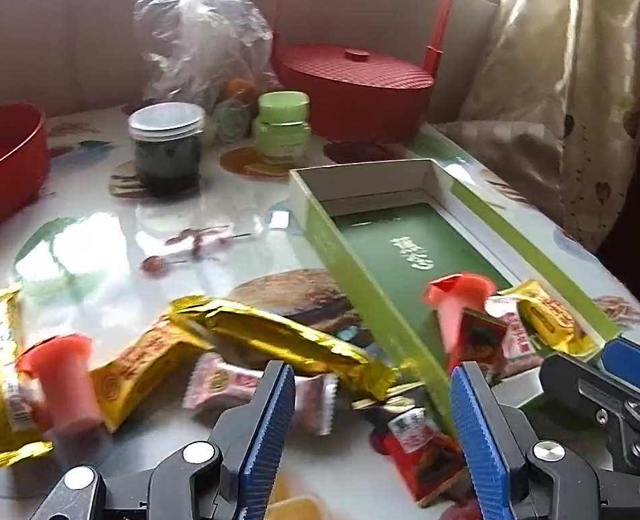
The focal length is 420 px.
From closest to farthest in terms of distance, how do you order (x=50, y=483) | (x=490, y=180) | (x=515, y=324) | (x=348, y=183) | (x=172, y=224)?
(x=50, y=483) < (x=515, y=324) < (x=172, y=224) < (x=348, y=183) < (x=490, y=180)

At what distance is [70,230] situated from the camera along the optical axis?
0.301 metres

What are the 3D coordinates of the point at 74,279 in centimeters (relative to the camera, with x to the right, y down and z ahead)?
(-17.9, 1.3, 26.4)

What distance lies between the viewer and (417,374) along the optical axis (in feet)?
0.716

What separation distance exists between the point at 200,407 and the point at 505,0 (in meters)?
0.876

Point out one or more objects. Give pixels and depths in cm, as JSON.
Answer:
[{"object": "long gold bar", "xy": [291, 337], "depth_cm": 22.6}, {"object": "wrapped candy", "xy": [230, 383], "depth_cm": 20.2}]

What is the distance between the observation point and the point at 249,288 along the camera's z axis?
280 mm

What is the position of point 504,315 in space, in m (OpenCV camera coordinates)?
(0.122, 0.037, 0.257)

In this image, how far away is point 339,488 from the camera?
0.183 m

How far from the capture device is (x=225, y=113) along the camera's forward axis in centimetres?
42.7

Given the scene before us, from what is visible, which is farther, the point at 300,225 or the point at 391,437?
the point at 300,225

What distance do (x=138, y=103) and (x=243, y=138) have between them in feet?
0.648

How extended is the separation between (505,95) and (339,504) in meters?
0.797

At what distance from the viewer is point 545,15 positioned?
623 millimetres

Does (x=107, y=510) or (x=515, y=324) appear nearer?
(x=107, y=510)

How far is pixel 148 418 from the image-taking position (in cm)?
19.8

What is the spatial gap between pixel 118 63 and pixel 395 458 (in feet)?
1.916

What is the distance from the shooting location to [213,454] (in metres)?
0.078
